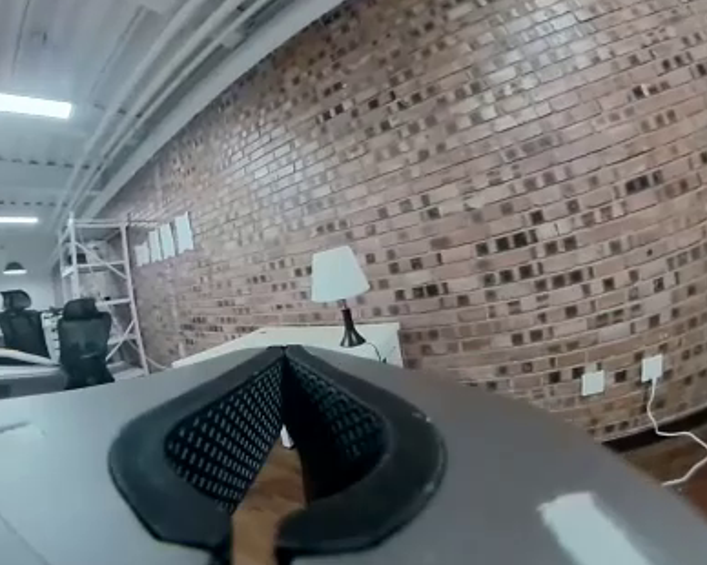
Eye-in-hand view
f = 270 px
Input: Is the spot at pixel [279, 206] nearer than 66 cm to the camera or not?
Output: Nope.
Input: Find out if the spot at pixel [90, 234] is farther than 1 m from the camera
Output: Yep.
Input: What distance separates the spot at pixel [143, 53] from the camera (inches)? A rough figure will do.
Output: 50 in.
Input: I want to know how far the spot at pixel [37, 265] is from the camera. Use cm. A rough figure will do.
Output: 283 cm.
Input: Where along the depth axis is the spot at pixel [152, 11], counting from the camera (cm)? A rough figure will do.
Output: 95 cm.
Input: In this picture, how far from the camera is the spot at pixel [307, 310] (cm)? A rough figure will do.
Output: 146 cm.
